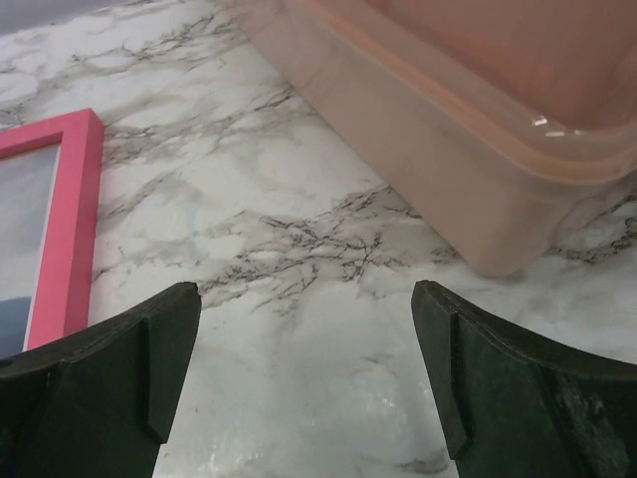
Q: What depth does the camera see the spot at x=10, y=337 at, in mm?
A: Approximately 226 millimetres.
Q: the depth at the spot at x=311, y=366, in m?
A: Approximately 0.202 metres.
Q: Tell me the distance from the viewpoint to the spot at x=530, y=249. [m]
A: Approximately 0.174 metres.
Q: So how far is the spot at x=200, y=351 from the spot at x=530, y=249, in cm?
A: Approximately 17.5 centimetres.
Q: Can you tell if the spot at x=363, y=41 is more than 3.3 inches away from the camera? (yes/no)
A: Yes.
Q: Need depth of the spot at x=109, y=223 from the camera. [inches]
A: Approximately 10.7 inches.
